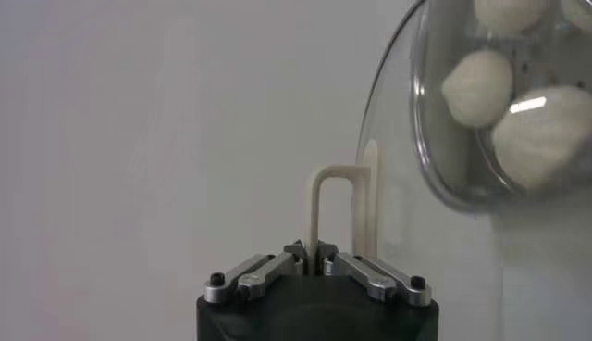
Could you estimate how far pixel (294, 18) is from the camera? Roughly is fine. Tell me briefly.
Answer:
Roughly 55 centimetres.
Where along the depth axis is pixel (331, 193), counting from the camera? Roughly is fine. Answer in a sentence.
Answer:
Pixel (331, 193) sits about 53 centimetres away.
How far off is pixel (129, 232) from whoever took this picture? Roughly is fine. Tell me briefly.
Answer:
About 54 centimetres from the camera.
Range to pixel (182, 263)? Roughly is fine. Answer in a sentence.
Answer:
I'd estimate 53 centimetres.
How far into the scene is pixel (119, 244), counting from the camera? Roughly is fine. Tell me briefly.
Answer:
54 centimetres.
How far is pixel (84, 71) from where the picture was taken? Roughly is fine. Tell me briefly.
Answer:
About 56 centimetres.
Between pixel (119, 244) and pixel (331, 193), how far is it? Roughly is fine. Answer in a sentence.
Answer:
It's about 39 centimetres.
